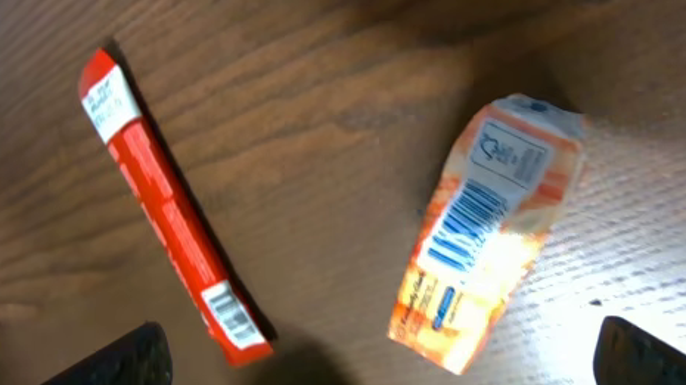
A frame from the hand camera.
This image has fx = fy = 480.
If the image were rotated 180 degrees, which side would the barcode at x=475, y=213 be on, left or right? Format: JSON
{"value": "left"}
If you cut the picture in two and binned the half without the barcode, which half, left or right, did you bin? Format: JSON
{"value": "left"}
